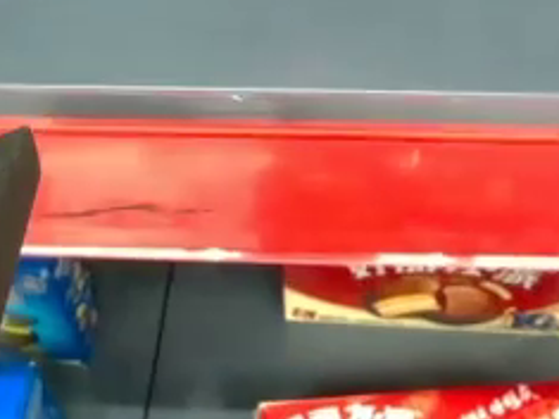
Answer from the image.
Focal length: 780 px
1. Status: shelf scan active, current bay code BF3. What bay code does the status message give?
The status message gives the bay code BF3.
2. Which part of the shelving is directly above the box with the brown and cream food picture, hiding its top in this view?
The red front edge of the shelf is directly above that box and hides its top.
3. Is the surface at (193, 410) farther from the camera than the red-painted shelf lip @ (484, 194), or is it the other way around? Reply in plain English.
The surface at (193, 410) is further away.
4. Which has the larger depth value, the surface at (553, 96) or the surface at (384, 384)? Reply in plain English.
It's the surface at (384, 384).
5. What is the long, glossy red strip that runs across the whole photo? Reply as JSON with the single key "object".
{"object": "shelf edge"}
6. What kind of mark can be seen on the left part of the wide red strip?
A thin dark scratch-like line
